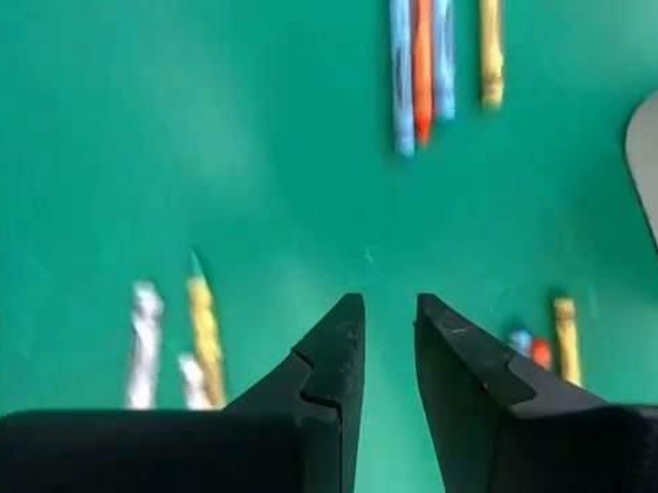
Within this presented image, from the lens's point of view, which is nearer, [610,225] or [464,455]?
[464,455]

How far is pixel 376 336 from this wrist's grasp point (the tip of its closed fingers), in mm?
109

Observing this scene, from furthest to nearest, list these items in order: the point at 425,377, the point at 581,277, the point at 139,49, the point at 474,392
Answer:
the point at 581,277, the point at 139,49, the point at 425,377, the point at 474,392

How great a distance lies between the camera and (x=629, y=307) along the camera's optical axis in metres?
0.21

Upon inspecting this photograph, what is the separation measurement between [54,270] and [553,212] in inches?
9.06

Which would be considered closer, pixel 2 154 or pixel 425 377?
pixel 425 377

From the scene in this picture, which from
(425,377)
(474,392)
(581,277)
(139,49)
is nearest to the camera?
(474,392)

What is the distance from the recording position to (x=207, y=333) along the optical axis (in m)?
0.21

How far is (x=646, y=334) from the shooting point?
218 millimetres

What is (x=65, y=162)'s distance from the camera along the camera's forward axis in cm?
19.8

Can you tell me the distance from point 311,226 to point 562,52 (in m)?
0.14

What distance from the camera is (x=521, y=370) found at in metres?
0.07

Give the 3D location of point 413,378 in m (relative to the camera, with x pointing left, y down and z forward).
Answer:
(-0.042, 0.065, 0.218)

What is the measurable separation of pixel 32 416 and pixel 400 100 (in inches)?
7.20

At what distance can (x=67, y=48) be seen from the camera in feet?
0.62

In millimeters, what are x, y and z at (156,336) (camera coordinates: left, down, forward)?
(78, 41, 209)

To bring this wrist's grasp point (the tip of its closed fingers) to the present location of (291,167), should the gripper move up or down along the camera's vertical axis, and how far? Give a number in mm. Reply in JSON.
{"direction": "up", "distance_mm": 54}

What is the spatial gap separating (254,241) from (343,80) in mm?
82

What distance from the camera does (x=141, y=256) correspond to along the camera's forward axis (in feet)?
0.67

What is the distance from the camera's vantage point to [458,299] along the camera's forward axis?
0.21 metres

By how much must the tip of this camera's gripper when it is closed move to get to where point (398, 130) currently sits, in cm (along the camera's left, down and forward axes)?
(-1.4, -6.9, 8.7)

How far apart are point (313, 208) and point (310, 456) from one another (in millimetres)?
171

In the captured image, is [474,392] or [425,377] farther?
[425,377]

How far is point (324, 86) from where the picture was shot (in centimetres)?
19.5

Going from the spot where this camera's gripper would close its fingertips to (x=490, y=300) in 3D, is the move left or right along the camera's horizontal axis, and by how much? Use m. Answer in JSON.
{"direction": "right", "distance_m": 0.061}

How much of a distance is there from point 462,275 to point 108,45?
18.5 cm

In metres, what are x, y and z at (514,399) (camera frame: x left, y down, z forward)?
(-0.026, 0.021, 0.061)
